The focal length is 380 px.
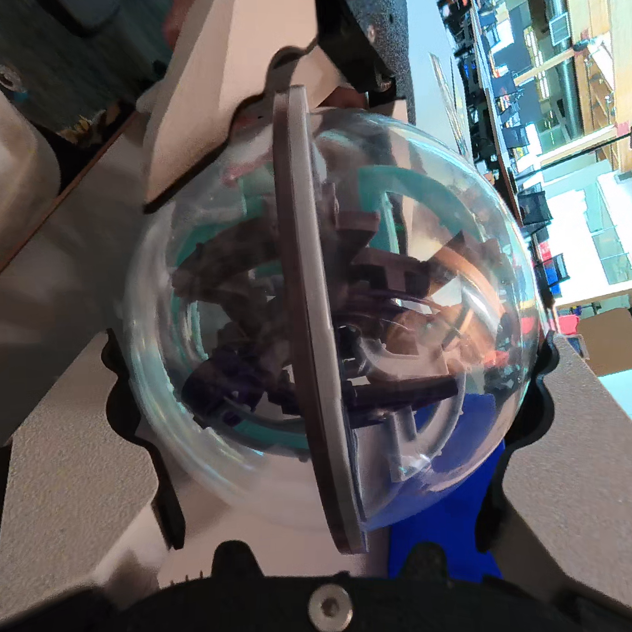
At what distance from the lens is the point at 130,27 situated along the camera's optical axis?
1234 mm

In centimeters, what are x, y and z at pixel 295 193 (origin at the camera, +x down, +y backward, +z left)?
(-2.5, -8.3, 0.4)

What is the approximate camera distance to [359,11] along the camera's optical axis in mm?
158

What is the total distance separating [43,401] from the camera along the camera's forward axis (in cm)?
8.9

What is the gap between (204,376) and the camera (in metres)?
0.10

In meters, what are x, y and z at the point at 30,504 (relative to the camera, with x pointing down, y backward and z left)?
(0.034, -0.066, 0.050)

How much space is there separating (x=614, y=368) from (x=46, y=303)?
2.19 m

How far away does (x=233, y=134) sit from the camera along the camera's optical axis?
116mm

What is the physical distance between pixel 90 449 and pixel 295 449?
4.5cm

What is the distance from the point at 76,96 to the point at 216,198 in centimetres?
118.4

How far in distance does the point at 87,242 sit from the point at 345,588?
0.17 meters

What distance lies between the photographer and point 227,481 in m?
0.10

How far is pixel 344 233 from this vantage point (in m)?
0.10

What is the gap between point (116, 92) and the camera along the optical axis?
1.12 m

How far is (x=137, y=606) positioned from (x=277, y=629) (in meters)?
0.02

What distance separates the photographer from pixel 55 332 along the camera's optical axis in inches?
5.89

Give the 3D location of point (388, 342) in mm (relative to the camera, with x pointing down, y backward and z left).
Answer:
(7, -92, -18)
